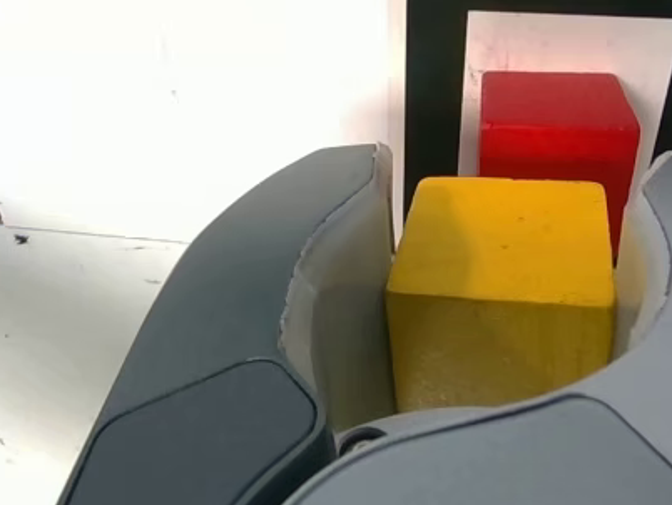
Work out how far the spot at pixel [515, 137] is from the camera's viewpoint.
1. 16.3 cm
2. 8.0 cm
1
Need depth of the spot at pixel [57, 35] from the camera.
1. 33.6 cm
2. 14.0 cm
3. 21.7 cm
3
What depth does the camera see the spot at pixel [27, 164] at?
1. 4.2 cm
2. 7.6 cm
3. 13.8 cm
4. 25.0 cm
4
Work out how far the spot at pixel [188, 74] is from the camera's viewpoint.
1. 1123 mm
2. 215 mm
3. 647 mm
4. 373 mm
2
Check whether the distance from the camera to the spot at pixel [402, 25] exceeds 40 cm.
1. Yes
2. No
2
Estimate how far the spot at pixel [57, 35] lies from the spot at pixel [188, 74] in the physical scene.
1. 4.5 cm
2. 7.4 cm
1
